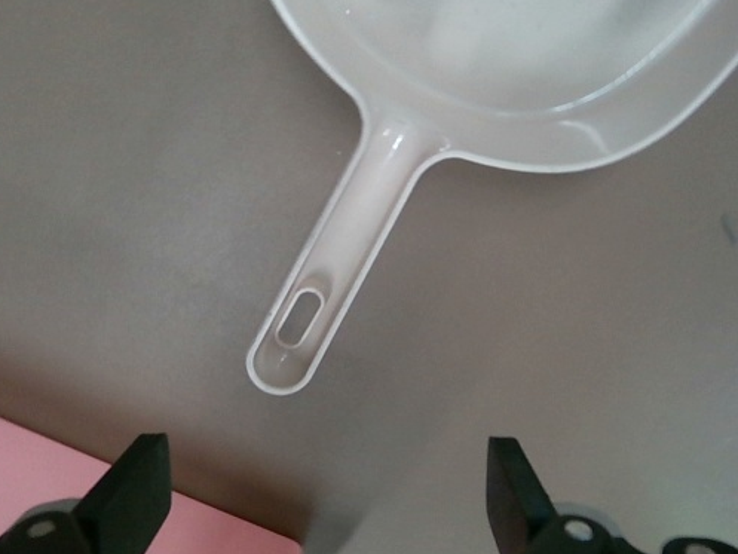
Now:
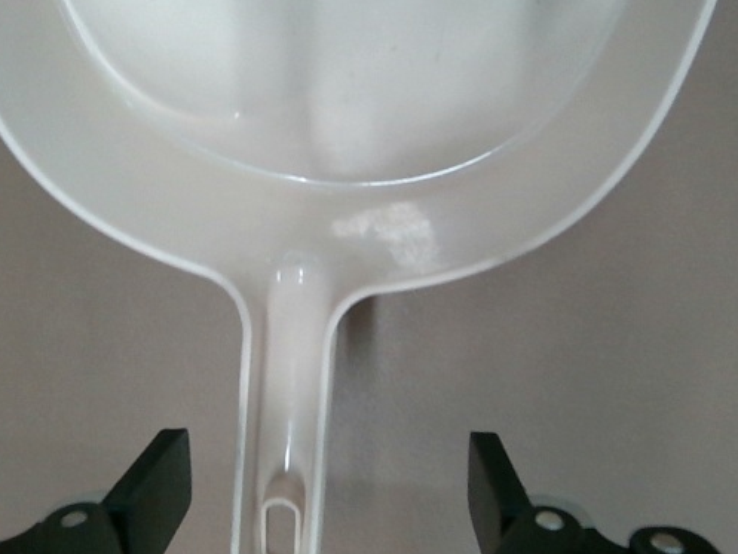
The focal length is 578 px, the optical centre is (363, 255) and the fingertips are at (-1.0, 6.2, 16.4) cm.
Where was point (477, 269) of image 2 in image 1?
[523, 168]
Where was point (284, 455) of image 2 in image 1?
[325, 262]
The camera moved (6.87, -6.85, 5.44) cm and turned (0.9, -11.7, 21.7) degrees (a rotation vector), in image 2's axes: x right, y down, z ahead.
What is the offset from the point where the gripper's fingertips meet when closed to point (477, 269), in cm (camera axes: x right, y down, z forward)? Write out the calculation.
Same point in image 1: (523, 168)
Lens distortion: small
Without the rotation = (523, 168) rotated by (-0.9, 11.7, -21.7) degrees = (609, 91)
Shift in y = 91 - 269 = -178 px
Pixels from centre = 91 - 255 = -164 px
Depth = (focal length × move down - pixels from centre × move ahead) / shift = (578 × (-6.85) - (-164) × 5.44) / (-178) = (-3959.3 - (-892.16)) / (-178) = -3067.14 / (-178) = 17.2 cm
Right of the camera = (x - centre x) × depth / focal length = (477 - 363) × 17.2 / 578 = 3.4 cm
Down from the camera = (y - centre y) × depth / focal length = (269 - 255) × 17.2 / 578 = 0.4 cm
From the fingertips = (right, down, depth) - fingertips = (3.4, 0.4, 17.2) - (-1.0, 6.2, 16.4) = (4.4, -5.8, 0.8) cm
Between the fingers? no
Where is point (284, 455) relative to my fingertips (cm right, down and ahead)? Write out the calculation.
Same point in image 1: (325, 262)
Lens distortion: small
Without the rotation = (325, 262) rotated by (-0.9, 11.7, -21.7) degrees = (448, 262)
Shift in y = 262 - 455 = -193 px
Pixels from centre = 262 - 255 = 7 px
Depth = (focal length × move down - pixels from centre × move ahead) / shift = (578 × (-6.85) - 7 × 5.44) / (-193) = (-3959.3 - 38.08) / (-193) = -3997.38 / (-193) = 20.7 cm
Right of the camera = (x - centre x) × depth / focal length = (284 - 363) × 20.7 / 578 = -2.8 cm
Down from the camera = (y - centre y) × depth / focal length = (455 - 255) × 20.7 / 578 = 7.2 cm
From the fingertips = (right, down, depth) - fingertips = (-2.8, 7.2, 20.7) - (-1.0, 6.2, 16.4) = (-1.8, 1.0, 4.3) cm
Between the fingers? no
